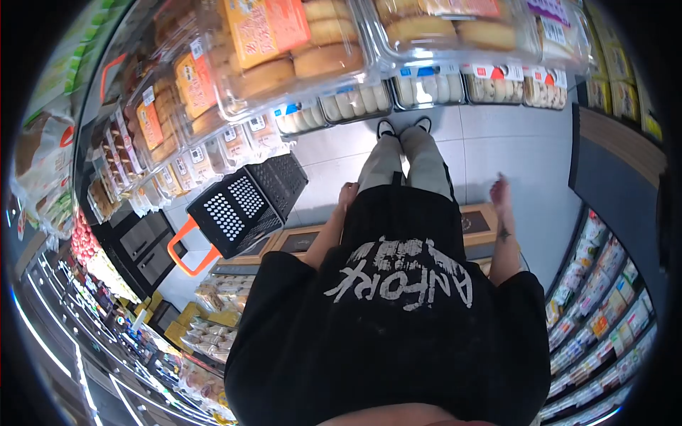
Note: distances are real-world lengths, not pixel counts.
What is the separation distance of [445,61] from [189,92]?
1.453 feet

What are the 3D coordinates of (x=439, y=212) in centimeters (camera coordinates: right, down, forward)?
(23.3, -2.4, 47.5)

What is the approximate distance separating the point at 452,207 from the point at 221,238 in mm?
1118

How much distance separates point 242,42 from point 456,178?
4.240ft

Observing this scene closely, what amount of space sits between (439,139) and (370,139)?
15.41 inches

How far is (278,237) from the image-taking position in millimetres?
1458

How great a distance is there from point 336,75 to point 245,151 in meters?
0.560

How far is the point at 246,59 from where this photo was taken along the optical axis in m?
0.139

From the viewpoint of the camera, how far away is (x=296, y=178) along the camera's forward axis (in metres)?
1.262

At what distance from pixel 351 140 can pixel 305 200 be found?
50.7 centimetres

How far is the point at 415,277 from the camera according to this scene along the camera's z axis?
0.878 ft

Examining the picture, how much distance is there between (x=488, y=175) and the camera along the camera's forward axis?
1.043 m

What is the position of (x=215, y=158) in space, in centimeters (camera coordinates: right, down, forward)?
(-41.0, -21.2, 61.2)

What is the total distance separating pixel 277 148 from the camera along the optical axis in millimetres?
621

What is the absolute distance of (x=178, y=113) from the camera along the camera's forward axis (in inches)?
9.58

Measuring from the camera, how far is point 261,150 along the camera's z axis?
0.618 m

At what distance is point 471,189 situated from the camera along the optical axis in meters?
1.158

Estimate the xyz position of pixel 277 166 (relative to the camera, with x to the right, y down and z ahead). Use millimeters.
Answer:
(-339, -303, 1111)
